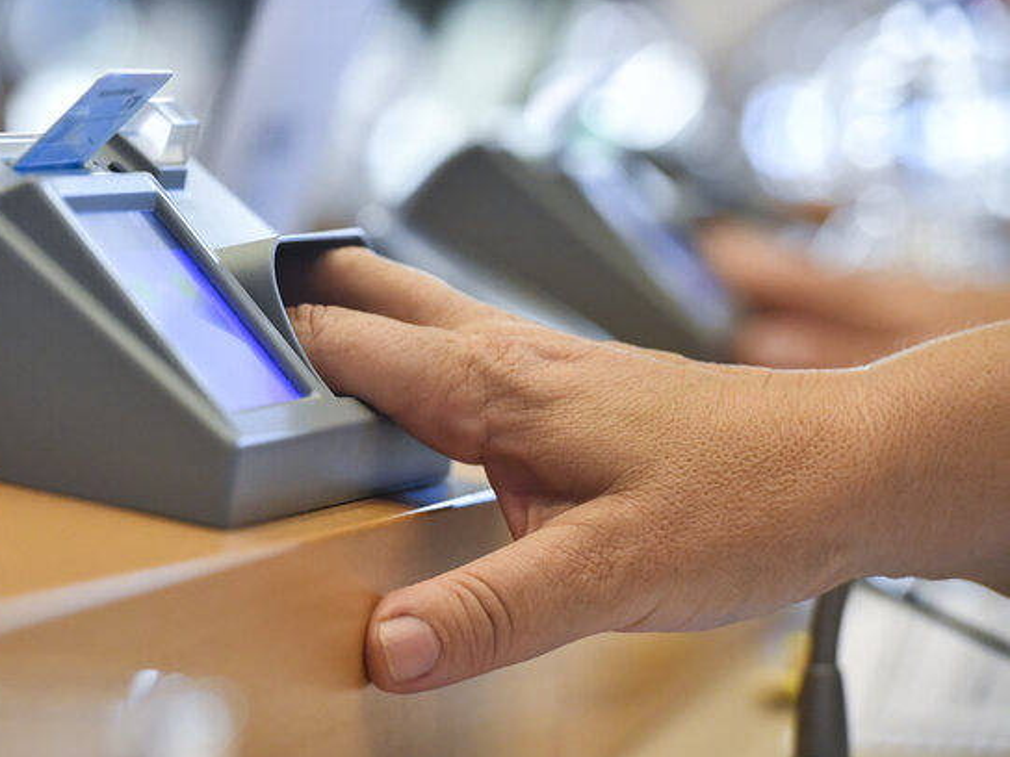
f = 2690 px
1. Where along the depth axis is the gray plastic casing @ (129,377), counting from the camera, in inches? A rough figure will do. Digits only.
27
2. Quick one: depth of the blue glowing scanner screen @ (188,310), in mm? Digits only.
712
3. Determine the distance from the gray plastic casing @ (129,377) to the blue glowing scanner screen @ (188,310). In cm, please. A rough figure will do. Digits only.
4
